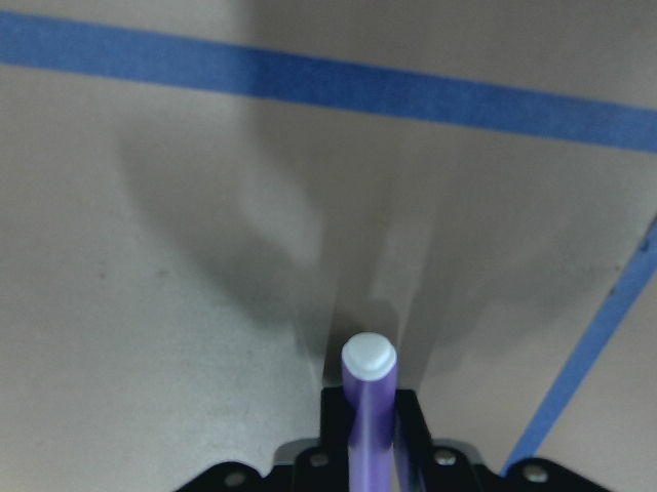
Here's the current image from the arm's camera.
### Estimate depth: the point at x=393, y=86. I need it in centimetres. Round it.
The depth is 10 cm.

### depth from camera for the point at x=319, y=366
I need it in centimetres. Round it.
Looks like 15 cm.

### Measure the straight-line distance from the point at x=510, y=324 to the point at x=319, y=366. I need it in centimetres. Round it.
Looks like 6 cm.

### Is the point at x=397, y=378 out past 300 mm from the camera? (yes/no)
No.

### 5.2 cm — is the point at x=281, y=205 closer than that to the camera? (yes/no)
No.

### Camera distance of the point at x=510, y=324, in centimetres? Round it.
Maybe 15 cm.

